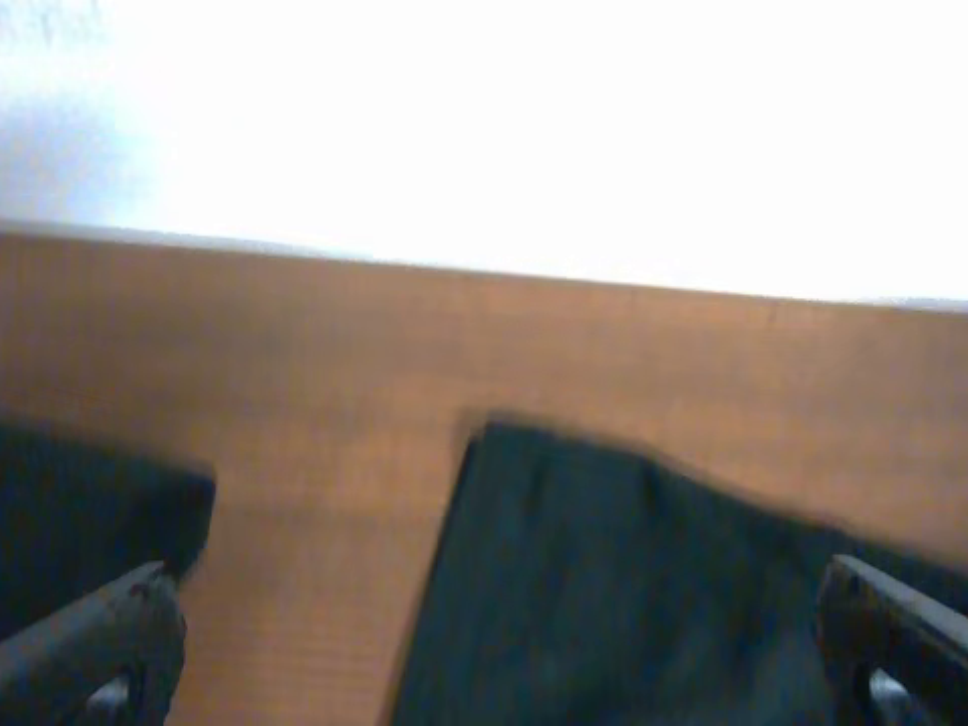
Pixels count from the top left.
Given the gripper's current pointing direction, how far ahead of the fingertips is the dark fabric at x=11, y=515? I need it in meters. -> Still 0.092 m.
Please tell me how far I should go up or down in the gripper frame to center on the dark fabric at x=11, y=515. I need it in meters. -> For the arm to point straight at the dark fabric at x=11, y=515, its up/down shift in the end effector's frame is 0.061 m down.
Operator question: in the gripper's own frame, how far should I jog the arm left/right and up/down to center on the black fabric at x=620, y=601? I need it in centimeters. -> Shift 5.1 cm to the right and 14.7 cm down.
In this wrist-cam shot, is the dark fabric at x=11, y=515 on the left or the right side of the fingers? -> Hmm, left.
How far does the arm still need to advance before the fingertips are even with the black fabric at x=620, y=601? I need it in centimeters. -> 14.0 cm in the pointing direction.
